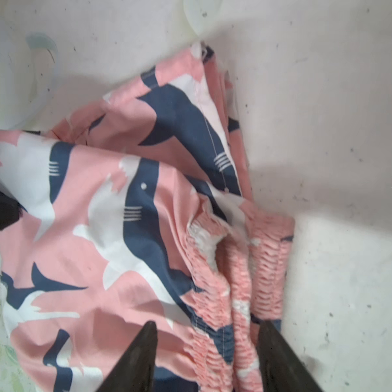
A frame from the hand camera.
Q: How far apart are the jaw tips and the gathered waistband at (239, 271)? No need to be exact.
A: Approximately 4 cm.
